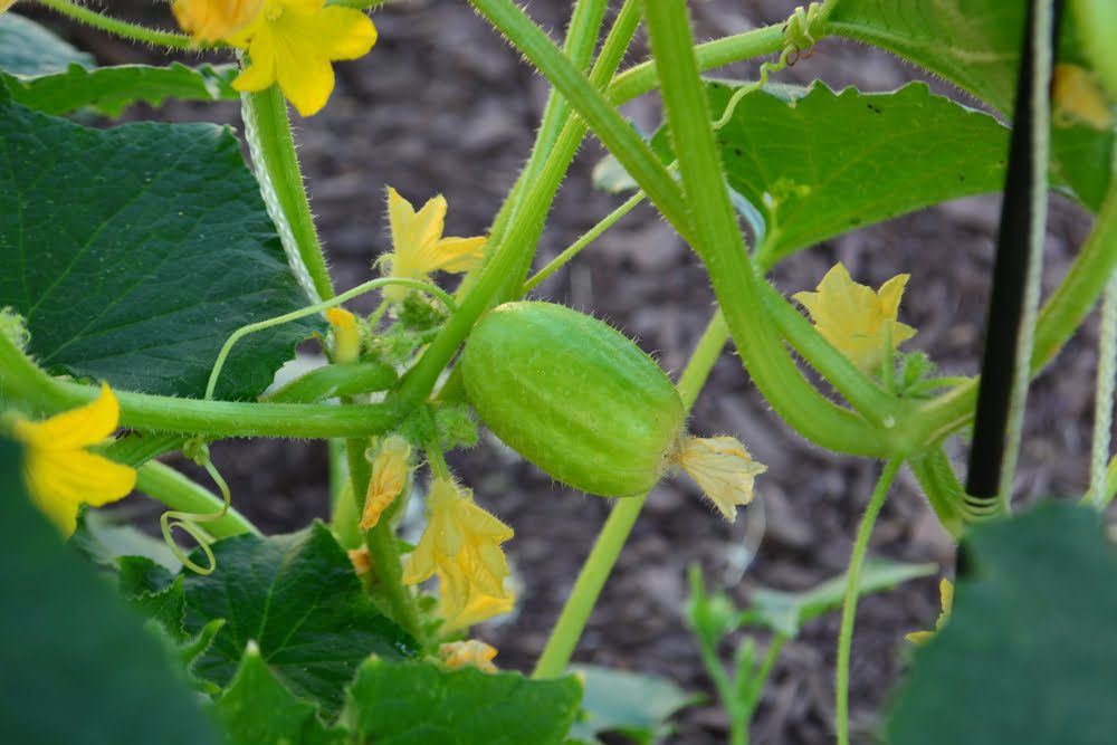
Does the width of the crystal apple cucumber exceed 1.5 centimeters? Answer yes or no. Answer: Yes
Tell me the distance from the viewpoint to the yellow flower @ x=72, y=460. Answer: 38.3 centimeters
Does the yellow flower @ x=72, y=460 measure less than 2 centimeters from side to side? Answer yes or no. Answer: No
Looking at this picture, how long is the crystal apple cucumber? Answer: 7.2 centimeters
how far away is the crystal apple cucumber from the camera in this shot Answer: 42.6 centimeters
